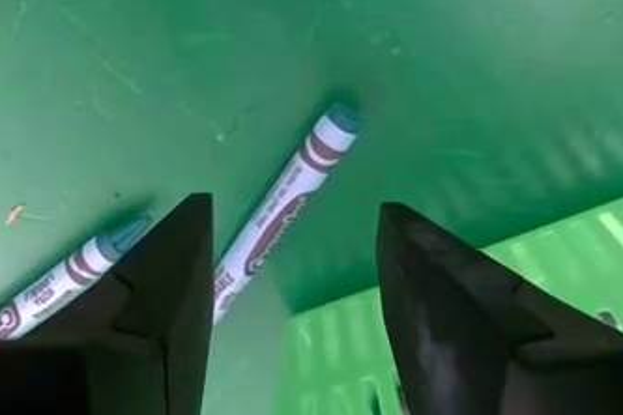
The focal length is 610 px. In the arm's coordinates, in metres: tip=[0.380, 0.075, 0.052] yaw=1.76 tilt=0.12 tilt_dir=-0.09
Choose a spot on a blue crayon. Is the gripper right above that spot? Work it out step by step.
Blue crayon: at (283, 208)
Going straight down, the gripper lands at: (291, 155)
Error right in the image ~ -0.001 m
Error up in the image ~ -0.013 m
Image right, in the arm's axes = (cos(yaw), sin(yaw)) = (cos(1.76), sin(1.76)) = (-0.188, 0.982)
Image up, in the arm's axes = (-sin(yaw), cos(yaw)) = (-0.982, -0.188)
Move = error right * image right + error up * image up = -0.001 * (-0.188, 0.982) + (-0.013) * (-0.982, -0.188) = (0.013, 0.001) m
Target = tip + move = (0.380, 0.075) + (0.013, 0.001) = (0.393, 0.076) m
Distance to move = sqrt(0.013**2 + 0.001**2) = 0.013 m
Lined up (within 0.02 m)? 0.013 < 0.02, so yes
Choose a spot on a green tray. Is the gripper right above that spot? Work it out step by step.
Green tray: at (610, 275)
Going straight down, the gripper lands at: (291, 155)
Error right in the image ~ 0.068 m
Error up in the image ~ -0.020 m
Image right, in the arm's axes = (cos(yaw), sin(yaw)) = (cos(1.76), sin(1.76)) = (-0.188, 0.982)
Image up, in the arm's axes = (-sin(yaw), cos(yaw)) = (-0.982, -0.188)
Move = error right * image right + error up * image up = 0.068 * (-0.188, 0.982) + (-0.020) * (-0.982, -0.188) = (0.007, 0.071) m
Target = tip + move = (0.380, 0.075) + (0.007, 0.071) = (0.387, 0.146) m
Distance to move = sqrt(0.007**2 + 0.071**2) = 0.071 m
Lined up (within 0.02 m)? 0.071 >= 0.02, so no
